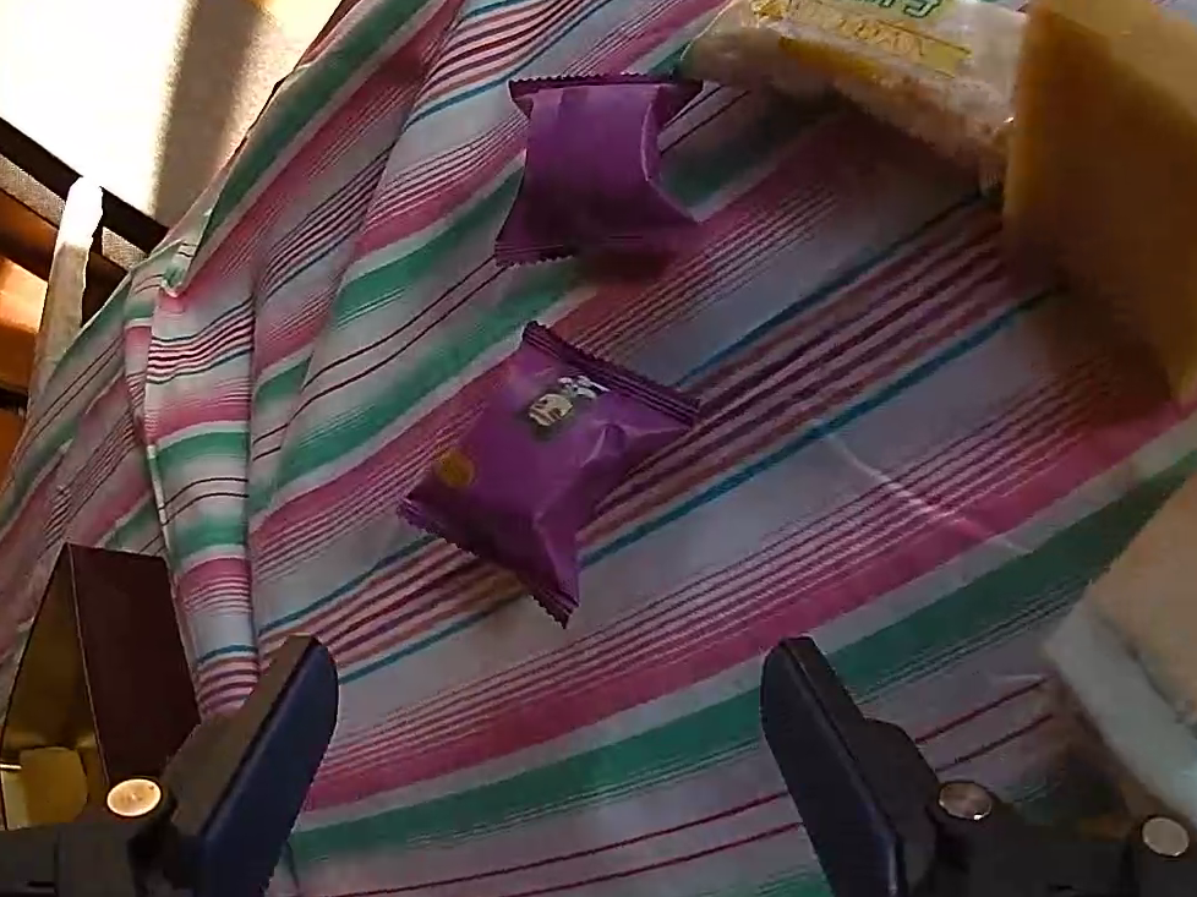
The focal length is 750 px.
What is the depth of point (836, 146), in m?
0.175
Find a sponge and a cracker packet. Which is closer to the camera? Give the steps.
Sponge: at (1164, 165), depth ≈ 7.9 cm
Cracker packet: at (566, 425), depth ≈ 18.1 cm
Comparison: 7.9 < 18.1
Answer: sponge
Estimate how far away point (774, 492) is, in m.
0.167
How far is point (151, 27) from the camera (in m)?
0.720
